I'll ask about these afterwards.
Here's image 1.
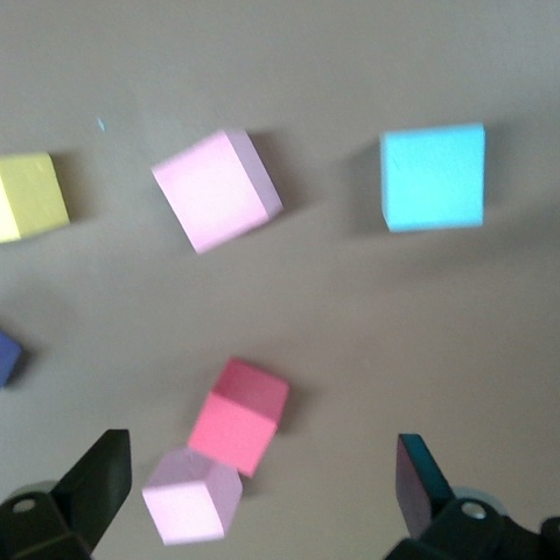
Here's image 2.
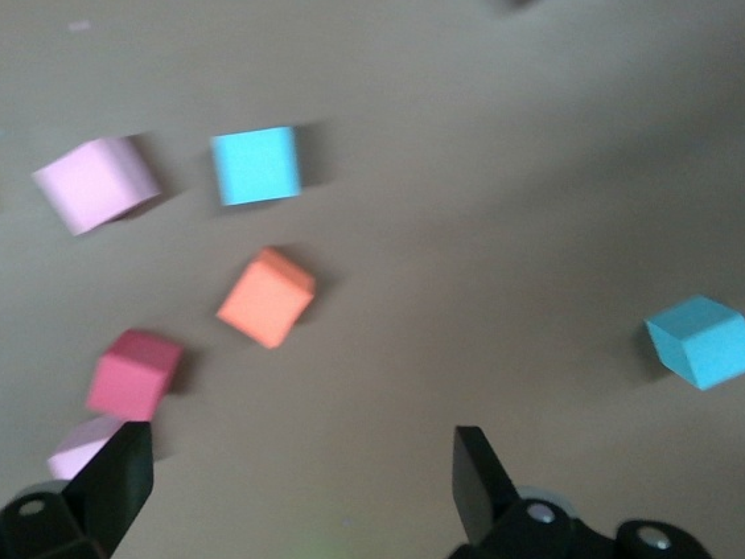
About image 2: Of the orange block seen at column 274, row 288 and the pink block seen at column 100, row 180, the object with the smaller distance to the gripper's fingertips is the orange block.
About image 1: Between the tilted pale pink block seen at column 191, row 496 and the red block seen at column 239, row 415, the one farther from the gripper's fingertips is the tilted pale pink block.
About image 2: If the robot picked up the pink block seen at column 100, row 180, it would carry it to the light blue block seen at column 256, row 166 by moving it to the right in the frame.
